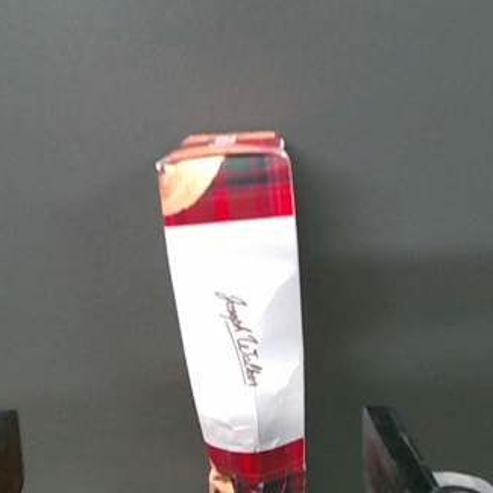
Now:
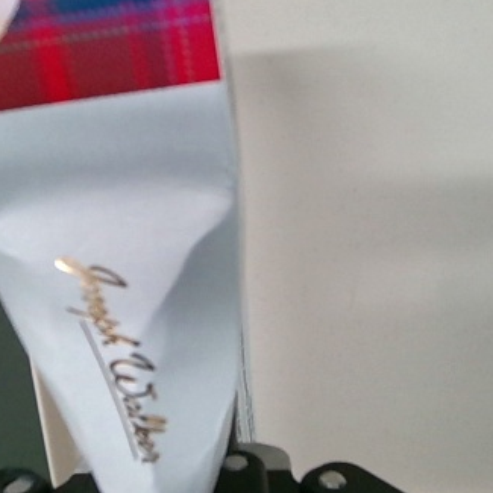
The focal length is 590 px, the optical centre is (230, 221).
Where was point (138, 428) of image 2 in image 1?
moved
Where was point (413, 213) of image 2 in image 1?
out of view
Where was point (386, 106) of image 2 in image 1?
out of view
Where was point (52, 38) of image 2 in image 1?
moved
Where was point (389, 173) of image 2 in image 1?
out of view
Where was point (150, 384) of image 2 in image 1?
moved
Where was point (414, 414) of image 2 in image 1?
out of view
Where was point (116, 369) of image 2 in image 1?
moved
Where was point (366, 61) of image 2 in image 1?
out of view
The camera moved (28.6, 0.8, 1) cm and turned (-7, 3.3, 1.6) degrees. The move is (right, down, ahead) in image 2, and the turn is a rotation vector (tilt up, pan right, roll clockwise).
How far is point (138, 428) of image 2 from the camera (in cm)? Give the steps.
In image 1: it moved, so can't triangulate
Depth ~ 8.1 cm
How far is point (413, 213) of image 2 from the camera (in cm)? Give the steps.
In image 1: out of view, so can't triangulate
Depth ~ 25.3 cm
